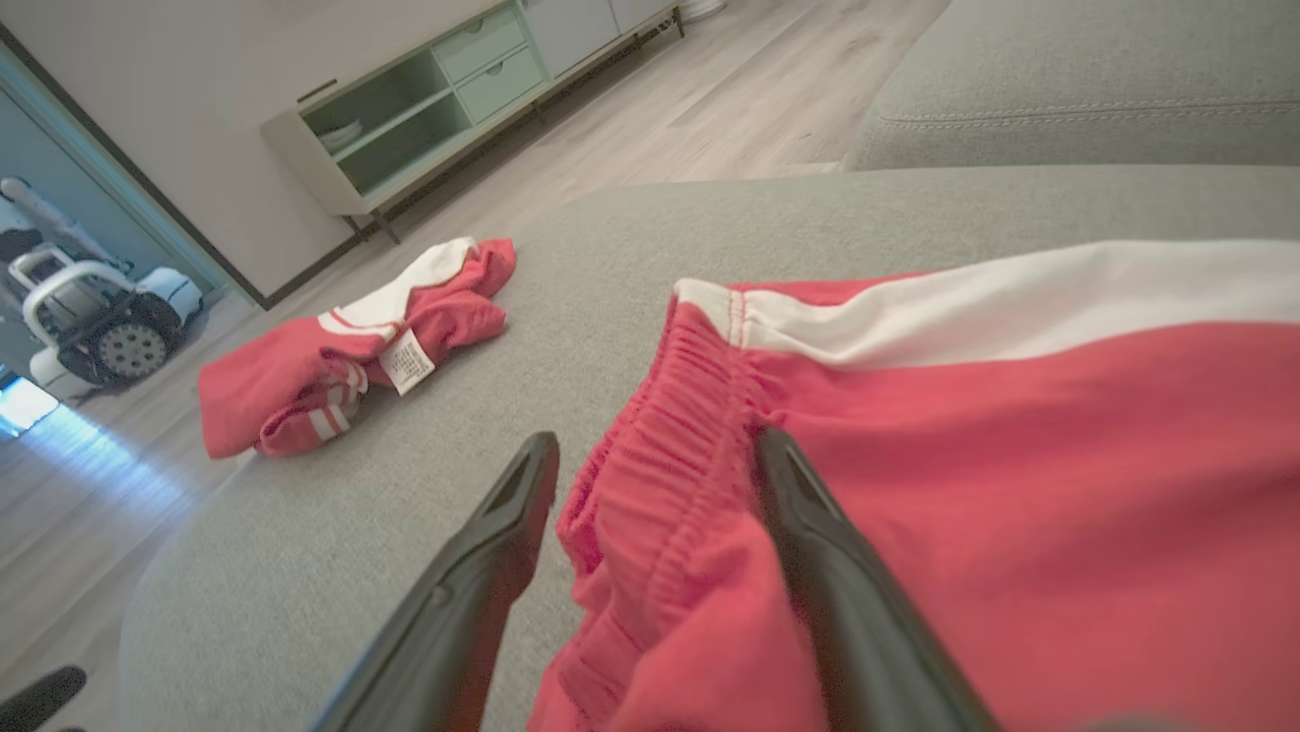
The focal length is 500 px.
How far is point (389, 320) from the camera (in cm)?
28.9
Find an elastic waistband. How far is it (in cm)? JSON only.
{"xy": [660, 477], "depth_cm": 9.0}
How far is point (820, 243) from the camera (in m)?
0.236
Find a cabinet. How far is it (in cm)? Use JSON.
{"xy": [457, 92], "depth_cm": 184.5}
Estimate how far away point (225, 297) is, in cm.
228.7
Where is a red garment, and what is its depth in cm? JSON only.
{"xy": [306, 375], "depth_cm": 24.6}
